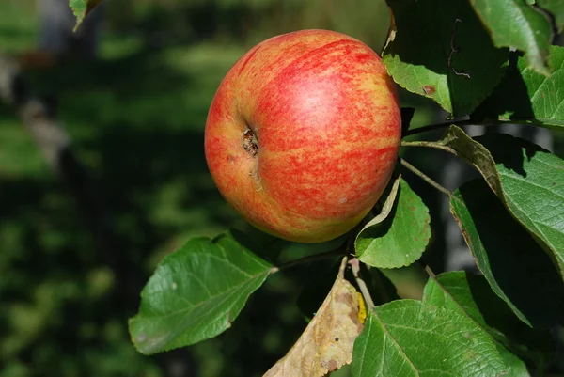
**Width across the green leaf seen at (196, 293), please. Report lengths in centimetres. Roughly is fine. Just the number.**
4

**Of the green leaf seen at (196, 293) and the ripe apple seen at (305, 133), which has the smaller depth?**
ripe apple

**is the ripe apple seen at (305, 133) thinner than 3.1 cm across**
nope

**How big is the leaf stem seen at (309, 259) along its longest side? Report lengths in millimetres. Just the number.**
27

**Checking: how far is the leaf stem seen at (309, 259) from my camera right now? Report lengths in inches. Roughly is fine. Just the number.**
14

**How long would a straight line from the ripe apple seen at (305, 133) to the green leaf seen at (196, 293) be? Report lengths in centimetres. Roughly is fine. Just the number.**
10

